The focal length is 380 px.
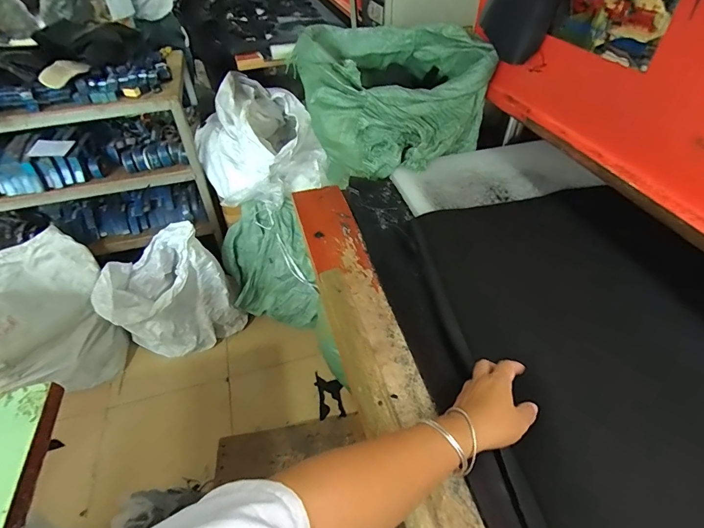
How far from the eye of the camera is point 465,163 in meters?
0.917

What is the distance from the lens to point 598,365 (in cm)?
58.2

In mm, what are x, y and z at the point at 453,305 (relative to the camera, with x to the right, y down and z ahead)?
(177, 72, 667)

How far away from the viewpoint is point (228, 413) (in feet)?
5.208

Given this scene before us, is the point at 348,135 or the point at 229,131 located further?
the point at 229,131

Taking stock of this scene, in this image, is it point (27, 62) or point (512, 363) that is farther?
point (27, 62)

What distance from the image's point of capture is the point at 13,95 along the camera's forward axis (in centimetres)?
120.1

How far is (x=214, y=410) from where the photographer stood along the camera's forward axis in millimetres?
1589

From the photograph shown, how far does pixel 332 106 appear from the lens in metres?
0.932

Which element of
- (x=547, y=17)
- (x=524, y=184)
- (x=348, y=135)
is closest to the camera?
(x=547, y=17)

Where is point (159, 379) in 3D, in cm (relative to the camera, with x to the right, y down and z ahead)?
(-83.1, 49.9, 164.8)

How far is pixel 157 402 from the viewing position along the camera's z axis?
5.237ft

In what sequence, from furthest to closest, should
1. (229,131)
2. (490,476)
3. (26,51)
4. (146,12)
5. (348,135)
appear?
1. (146,12)
2. (229,131)
3. (26,51)
4. (348,135)
5. (490,476)

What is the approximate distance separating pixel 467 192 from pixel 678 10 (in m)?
0.412

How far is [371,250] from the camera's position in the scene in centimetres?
74.5

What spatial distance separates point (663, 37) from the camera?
0.534 meters

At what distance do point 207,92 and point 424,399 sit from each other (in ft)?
8.605

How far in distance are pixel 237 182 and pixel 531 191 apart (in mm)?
1163

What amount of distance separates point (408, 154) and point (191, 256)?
956 mm

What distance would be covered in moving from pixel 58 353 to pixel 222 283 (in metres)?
0.640

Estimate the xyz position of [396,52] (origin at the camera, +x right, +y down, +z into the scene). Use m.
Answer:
(0.113, -0.533, 0.965)

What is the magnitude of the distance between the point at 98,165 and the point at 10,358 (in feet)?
2.440

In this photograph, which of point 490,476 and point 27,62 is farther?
point 27,62
